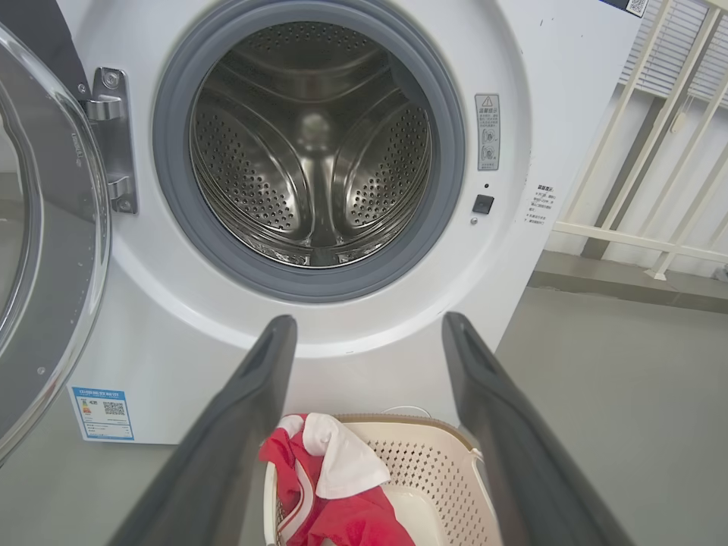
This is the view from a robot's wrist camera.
Estimate the depth separation of the surface at x=108, y=435 relative to the surface at x=28, y=155. Measure in inches. Round it. Just the number. -> 13
